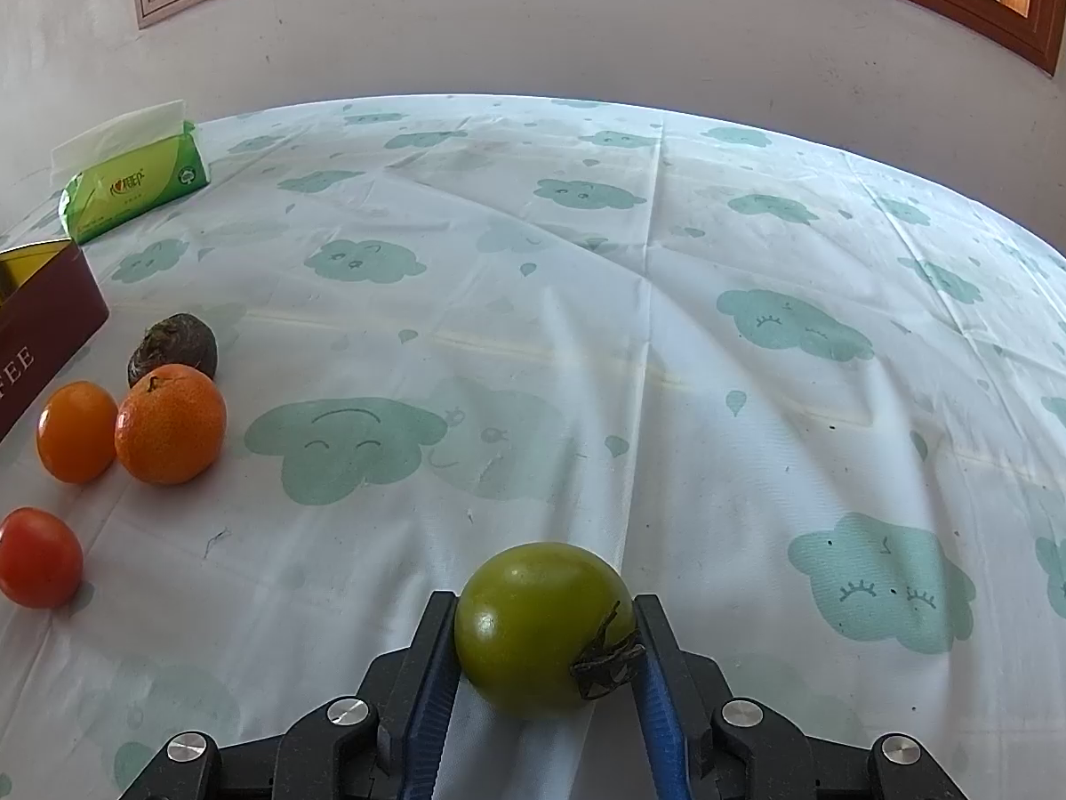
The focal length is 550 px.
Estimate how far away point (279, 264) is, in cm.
24.4
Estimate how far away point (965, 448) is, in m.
0.17
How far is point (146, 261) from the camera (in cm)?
26.5
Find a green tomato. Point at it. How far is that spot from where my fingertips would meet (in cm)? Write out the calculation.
Where the fingertips would meet: pixel (545, 617), depth ≈ 12.9 cm
Green tomato: pixel (539, 621), depth ≈ 9.8 cm
Forward = object depth - fingertip depth = 9.8 - 12.9 = -3.1 cm
Right of the fingertips ≈ -0.1 cm
Down from the fingertips ≈ -0.8 cm
Distance = √(forward² + right² + down²) = √((-3.1)² + (-0.1)² + (-0.8)²) = 3.2 cm
